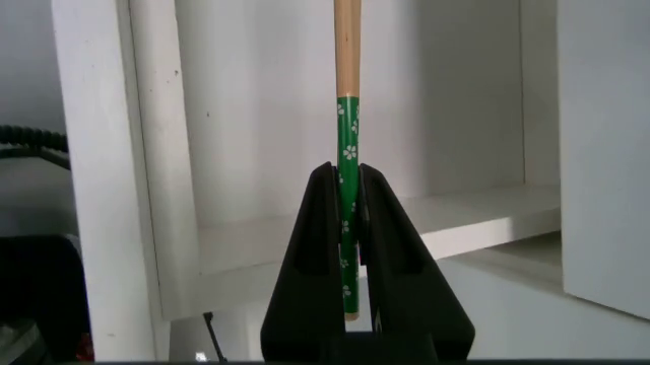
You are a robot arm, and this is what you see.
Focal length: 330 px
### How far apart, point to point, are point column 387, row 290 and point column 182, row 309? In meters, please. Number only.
0.10

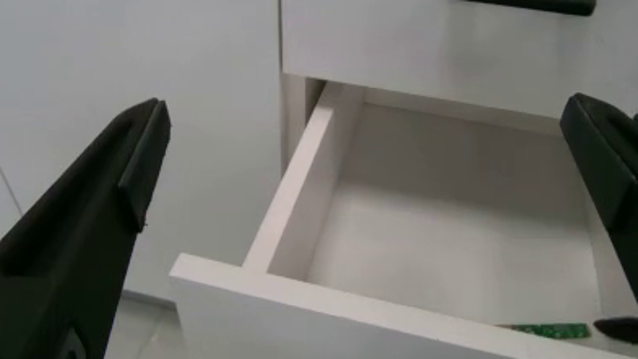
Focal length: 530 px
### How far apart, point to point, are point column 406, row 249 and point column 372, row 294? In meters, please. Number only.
0.07

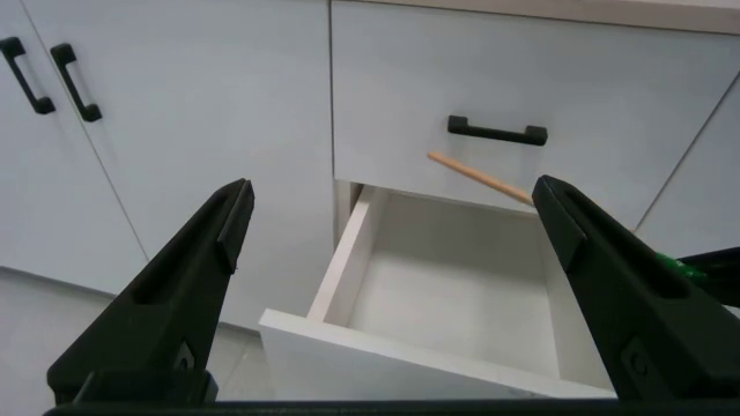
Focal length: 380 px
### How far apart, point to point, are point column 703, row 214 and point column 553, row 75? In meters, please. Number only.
0.24

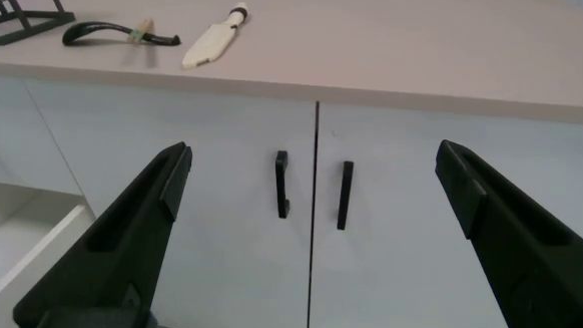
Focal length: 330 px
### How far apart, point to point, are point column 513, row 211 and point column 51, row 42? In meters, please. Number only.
0.58

